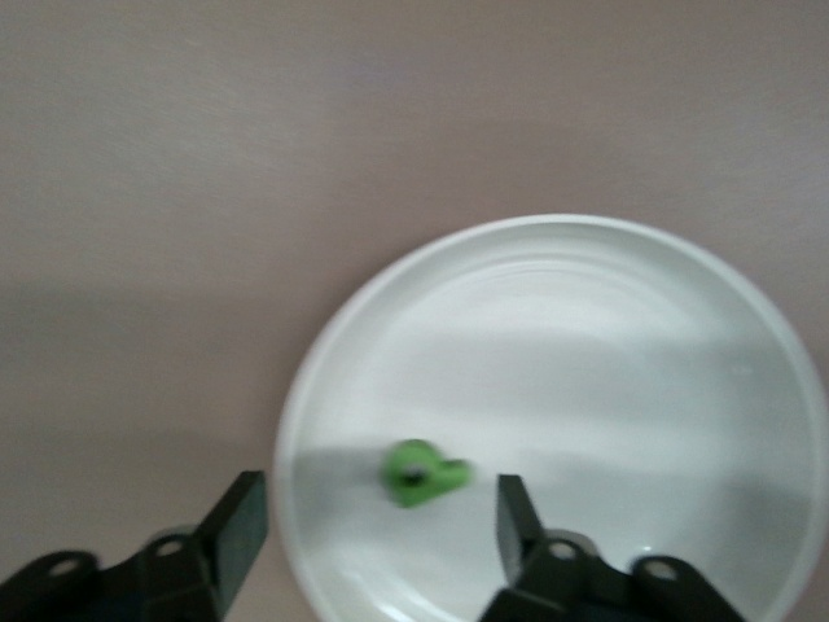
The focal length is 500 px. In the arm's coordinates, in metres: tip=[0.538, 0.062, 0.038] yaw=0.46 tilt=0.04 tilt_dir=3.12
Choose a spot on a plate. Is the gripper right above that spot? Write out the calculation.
Plate: pixel (586, 355)
Where the gripper would land: (393, 454)
Offset right in the picture ≈ 0.076 m
Offset up in the picture ≈ 0.039 m
Picture right, in the arm's axes = (cos(yaw), sin(yaw)) = (cos(0.46), sin(0.46)) = (0.896, 0.444)
Picture up, in the arm's axes = (-sin(yaw), cos(yaw)) = (-0.444, 0.896)
Move = offset right * picture right + offset up * picture up = 0.076 * (0.896, 0.444) + 0.039 * (-0.444, 0.896) = (0.051, 0.069) m
Target = tip + move = (0.538, 0.062) + (0.051, 0.069) = (0.589, 0.131) m
Distance to move = sqrt(0.051^2 + 0.069^2) = 0.086 m
Lined up (within 0.02 m)? 0.086 >= 0.02, so no
